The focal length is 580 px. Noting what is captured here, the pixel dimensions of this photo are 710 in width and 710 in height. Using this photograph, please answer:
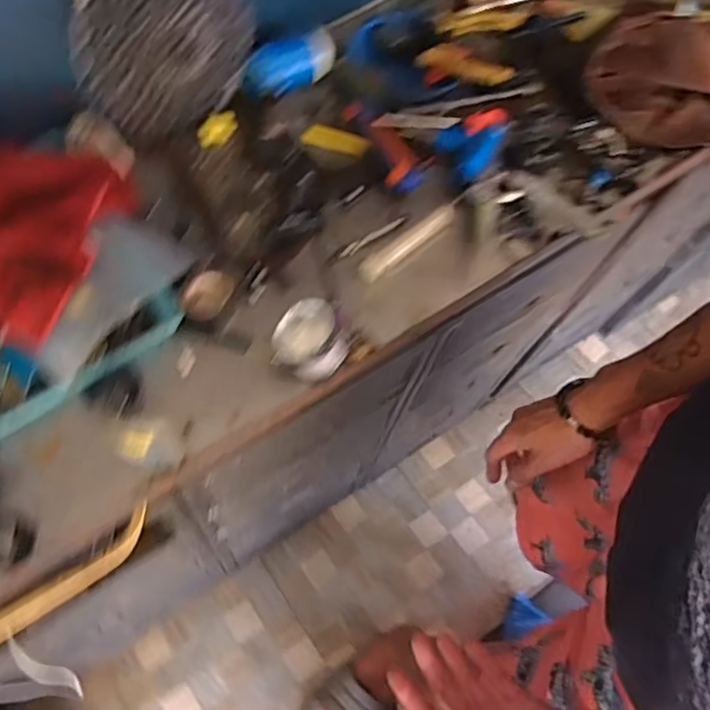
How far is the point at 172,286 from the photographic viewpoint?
559 mm

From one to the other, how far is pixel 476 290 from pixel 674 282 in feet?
3.772

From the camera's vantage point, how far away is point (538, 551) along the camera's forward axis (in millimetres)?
761

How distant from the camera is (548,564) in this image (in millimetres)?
739

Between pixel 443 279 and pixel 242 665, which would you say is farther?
pixel 242 665

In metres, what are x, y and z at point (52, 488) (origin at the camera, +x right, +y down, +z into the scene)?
(-0.268, 0.118, 0.471)

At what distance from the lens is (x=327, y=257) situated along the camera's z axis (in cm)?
63.0

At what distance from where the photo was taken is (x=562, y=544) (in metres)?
0.731

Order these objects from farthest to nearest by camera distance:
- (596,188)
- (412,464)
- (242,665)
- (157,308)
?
(412,464), (242,665), (596,188), (157,308)

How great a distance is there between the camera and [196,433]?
512mm

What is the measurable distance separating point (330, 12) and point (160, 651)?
125.3cm

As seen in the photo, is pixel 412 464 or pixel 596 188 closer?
pixel 596 188

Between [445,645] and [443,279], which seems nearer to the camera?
[445,645]

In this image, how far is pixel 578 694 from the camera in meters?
0.548

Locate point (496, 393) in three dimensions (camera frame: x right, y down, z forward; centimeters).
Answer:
(34.5, 10.4, 156.3)

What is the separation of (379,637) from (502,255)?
0.964m

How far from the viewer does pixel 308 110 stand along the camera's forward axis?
2.318 ft

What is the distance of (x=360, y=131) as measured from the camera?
692 mm

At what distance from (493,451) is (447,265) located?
213 millimetres

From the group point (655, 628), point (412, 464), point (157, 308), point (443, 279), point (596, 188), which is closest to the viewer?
point (655, 628)

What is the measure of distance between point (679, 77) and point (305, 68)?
1.419 feet

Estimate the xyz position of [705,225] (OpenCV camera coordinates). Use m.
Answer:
(0.698, -0.260, 1.341)

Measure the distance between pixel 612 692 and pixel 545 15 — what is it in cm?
77.8
